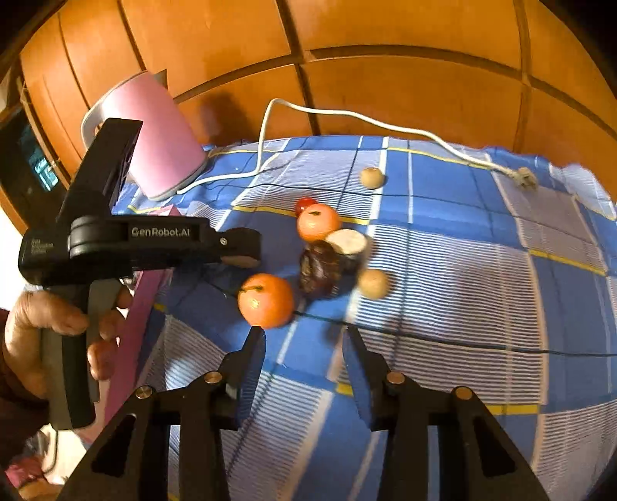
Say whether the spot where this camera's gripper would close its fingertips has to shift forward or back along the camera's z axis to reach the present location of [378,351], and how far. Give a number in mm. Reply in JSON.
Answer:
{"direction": "forward", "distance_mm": 19}

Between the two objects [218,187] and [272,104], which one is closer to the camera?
[272,104]

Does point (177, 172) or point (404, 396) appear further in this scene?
point (177, 172)

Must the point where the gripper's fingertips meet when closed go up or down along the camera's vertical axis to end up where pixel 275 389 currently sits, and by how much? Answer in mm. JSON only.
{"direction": "down", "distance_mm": 44}

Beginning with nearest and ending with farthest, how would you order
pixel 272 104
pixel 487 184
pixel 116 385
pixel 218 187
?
pixel 116 385
pixel 487 184
pixel 272 104
pixel 218 187

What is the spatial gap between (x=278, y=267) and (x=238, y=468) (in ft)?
0.542

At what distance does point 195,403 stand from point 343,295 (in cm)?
13.7

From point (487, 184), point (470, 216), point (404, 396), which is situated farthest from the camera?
point (487, 184)

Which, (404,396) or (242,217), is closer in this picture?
(404,396)

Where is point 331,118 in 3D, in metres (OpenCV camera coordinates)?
(0.050, -0.267, 0.356)

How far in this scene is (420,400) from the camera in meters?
0.062

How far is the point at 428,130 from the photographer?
0.305m

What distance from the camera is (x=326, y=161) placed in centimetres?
30.5

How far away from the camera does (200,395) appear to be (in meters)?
0.067

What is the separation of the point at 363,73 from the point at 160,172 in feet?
1.205

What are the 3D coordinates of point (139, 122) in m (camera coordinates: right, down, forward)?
(-0.105, -0.093, 0.102)

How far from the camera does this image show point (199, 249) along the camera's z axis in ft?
0.391

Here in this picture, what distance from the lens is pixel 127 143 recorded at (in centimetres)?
9.7

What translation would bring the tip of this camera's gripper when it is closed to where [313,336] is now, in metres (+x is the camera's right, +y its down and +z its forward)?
(0.006, 0.011, 0.035)

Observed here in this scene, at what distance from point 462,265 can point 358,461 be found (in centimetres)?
16.9

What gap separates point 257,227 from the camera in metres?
0.245

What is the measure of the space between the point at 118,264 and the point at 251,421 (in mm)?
127

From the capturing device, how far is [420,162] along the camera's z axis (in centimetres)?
26.2

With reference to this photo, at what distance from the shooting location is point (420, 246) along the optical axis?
0.192 metres

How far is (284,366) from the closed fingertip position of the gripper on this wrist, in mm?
42

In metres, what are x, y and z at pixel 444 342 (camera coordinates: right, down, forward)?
(0.098, 0.051, 0.139)

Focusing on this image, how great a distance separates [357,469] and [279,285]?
0.133 metres
